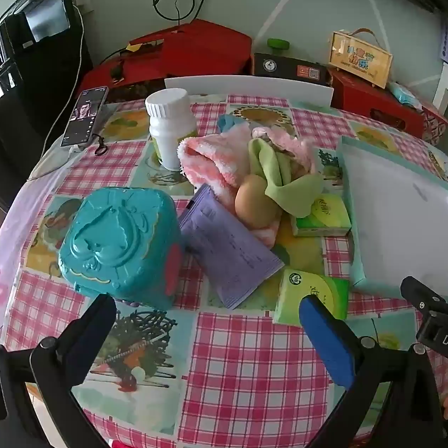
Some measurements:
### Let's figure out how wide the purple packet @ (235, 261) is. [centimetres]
5.4

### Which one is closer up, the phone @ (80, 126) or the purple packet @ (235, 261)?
purple packet

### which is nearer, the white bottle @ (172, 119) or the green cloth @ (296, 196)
green cloth

